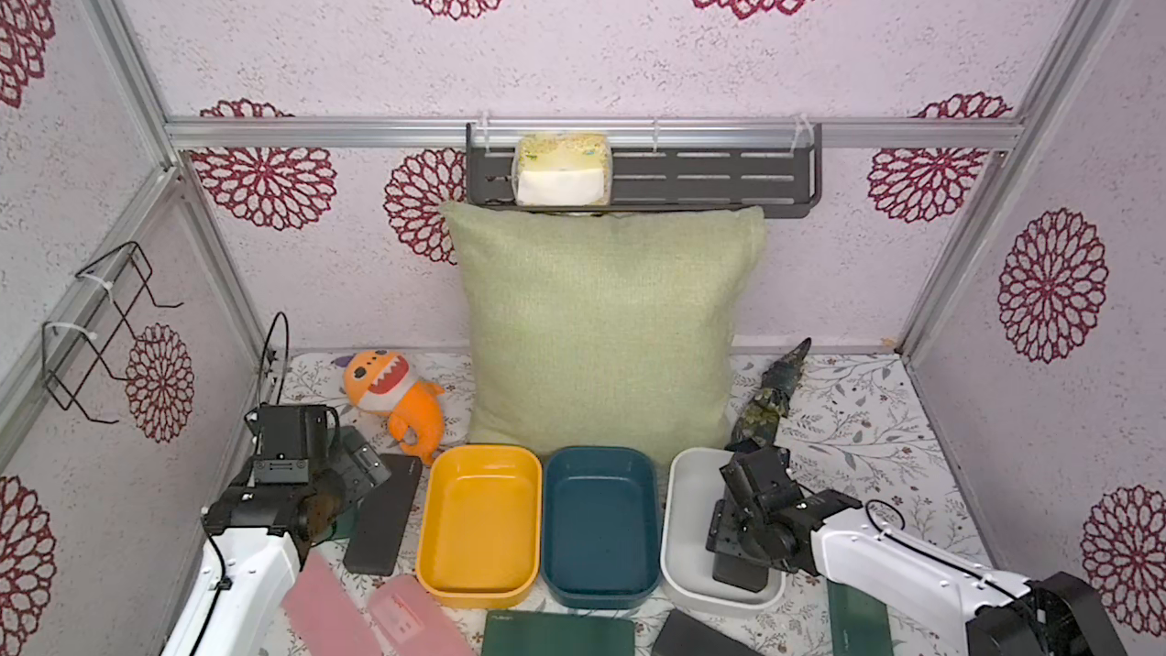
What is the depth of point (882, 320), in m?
1.246
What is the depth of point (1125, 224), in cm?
81.2
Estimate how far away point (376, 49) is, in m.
0.873
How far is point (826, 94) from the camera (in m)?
0.935
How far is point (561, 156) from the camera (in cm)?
92.5
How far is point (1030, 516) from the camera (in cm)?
96.8
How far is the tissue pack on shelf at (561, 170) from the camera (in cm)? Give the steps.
Edges: (561, 133), (561, 208)
Physical size ≈ 10.4 cm
Size in pixels = 208 - 133 = 75 px
Focal length ≈ 680 px
Depth = focal length × physical size / size in pixels = 680 × 10.4 / 75 = 94.3 cm
